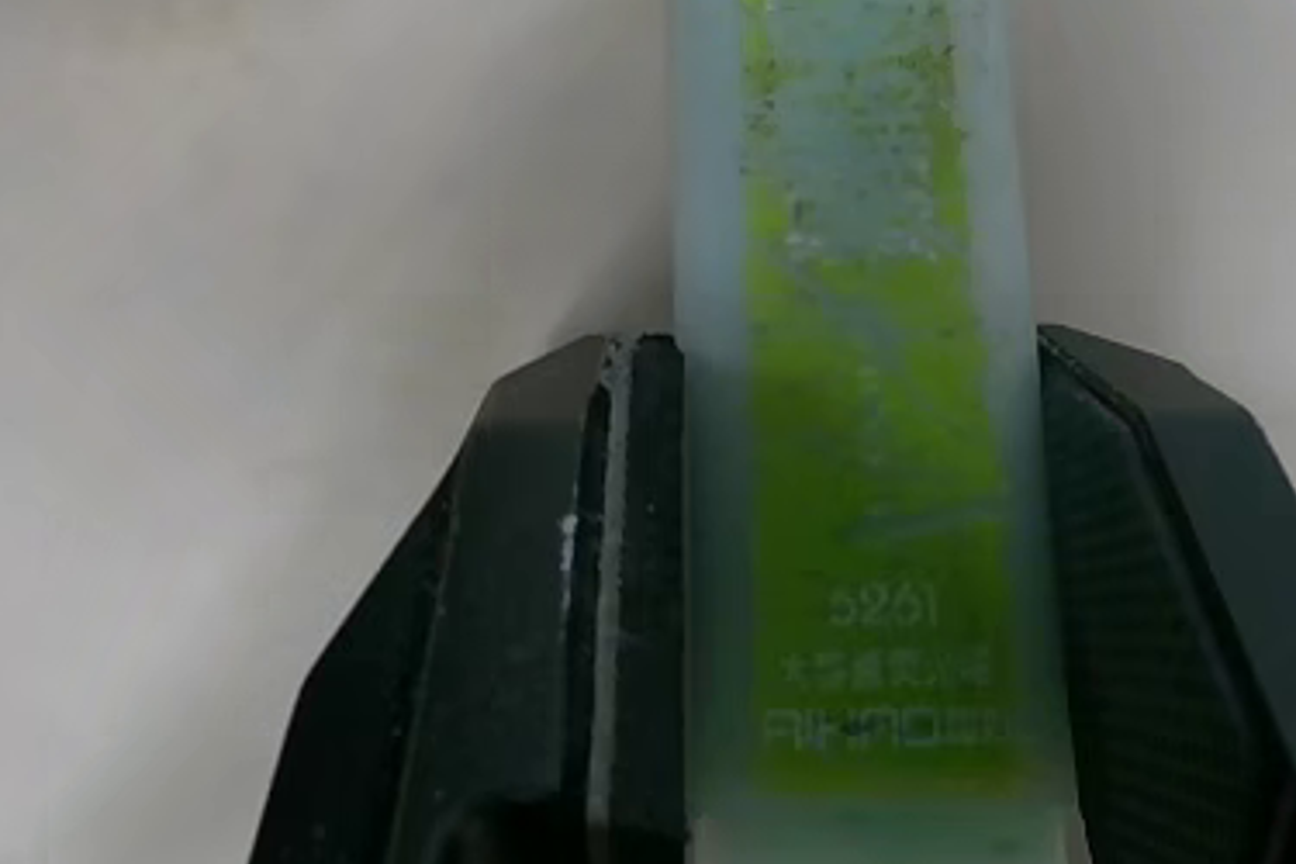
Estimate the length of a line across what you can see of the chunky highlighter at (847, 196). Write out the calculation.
Real span ≈ 2.1 cm
Opposite edges: (679, 201), (1018, 191)
Apparent span = sqrt((1018 - 679)^2 + (201 - 191)^2) = 339 px
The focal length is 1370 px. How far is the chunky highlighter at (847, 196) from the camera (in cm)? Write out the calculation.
Depth = focal length * real span / apparent span = 1370 * 2.1 / 339 = 8.5 cm
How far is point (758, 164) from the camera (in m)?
0.087
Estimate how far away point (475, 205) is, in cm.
10.4
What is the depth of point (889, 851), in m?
0.078
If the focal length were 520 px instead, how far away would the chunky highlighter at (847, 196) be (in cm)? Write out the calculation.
Depth = focal length * real span / apparent span = 520 * 2.1 / 339 = 3.2 cm
